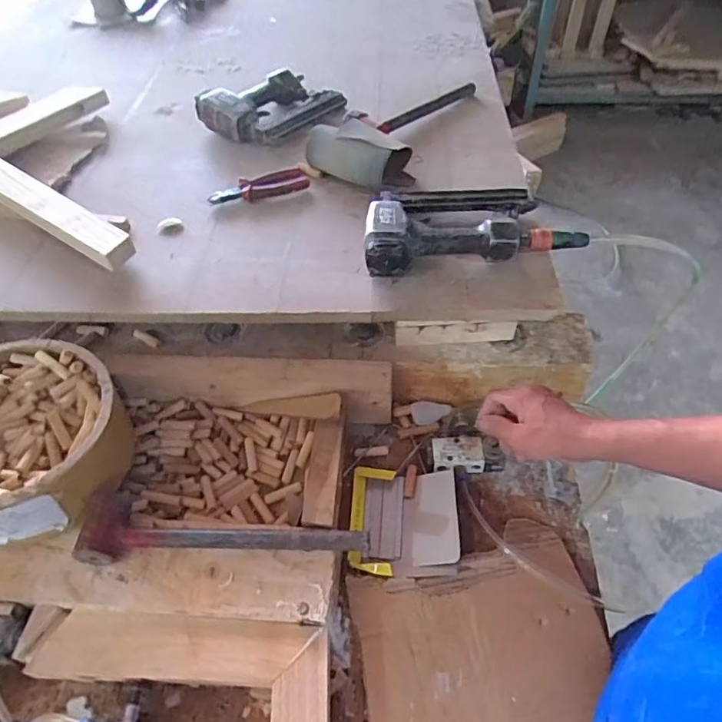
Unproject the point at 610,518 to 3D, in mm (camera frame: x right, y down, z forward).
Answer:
(689, 434, 1450)

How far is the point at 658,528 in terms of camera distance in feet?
4.650

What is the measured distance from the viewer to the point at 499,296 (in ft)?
2.137

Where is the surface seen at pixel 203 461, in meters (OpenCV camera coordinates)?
(-0.214, 0.136, 0.711)

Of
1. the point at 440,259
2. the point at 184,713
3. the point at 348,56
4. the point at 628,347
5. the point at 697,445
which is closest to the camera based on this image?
the point at 697,445

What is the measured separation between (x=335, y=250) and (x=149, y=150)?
1.396 feet

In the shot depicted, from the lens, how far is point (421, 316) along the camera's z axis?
66.2 cm

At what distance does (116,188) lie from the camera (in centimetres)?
82.8

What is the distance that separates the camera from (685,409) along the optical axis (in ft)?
5.928

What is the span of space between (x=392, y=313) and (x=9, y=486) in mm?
466

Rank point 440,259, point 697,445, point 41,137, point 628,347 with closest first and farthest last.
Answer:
1. point 697,445
2. point 440,259
3. point 41,137
4. point 628,347

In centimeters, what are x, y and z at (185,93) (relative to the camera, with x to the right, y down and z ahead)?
(-33.6, -51.2, 100.3)

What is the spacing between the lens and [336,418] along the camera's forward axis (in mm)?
655

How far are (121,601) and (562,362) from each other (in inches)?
23.30

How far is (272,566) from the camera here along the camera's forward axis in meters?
0.575

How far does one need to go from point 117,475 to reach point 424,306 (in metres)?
0.438

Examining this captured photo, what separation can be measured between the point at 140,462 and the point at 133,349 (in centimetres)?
15.5

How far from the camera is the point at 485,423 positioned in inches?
24.81

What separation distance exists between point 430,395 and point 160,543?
0.397m

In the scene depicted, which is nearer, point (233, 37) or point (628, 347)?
point (233, 37)

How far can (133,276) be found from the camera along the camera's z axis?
0.702m

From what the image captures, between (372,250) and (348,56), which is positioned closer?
(372,250)

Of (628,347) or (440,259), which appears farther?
(628,347)
